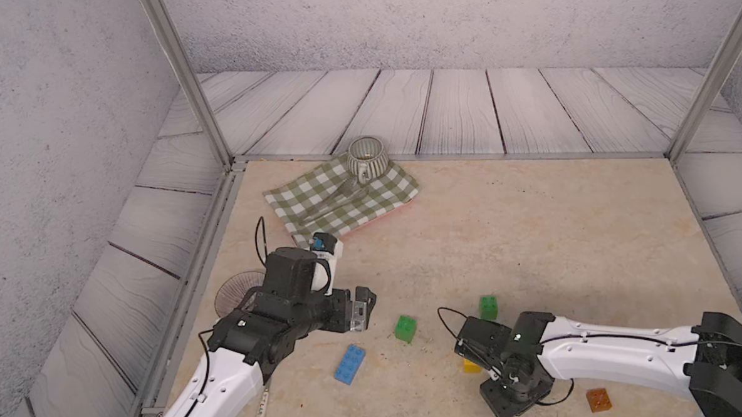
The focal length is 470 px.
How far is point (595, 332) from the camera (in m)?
0.55
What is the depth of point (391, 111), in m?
1.16
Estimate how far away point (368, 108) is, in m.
1.16
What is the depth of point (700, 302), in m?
0.97
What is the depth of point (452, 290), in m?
0.98
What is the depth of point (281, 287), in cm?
60.0
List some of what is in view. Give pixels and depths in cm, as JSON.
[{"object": "orange lego brick", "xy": [598, 399], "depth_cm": 82.7}, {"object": "striped ceramic cup", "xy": [368, 160], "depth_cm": 113.1}, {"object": "green lego brick loose", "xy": [405, 327], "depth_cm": 90.0}]
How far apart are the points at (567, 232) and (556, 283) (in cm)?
14.5
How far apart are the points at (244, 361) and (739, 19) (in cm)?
110.0
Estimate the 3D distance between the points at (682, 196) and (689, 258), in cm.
18.3
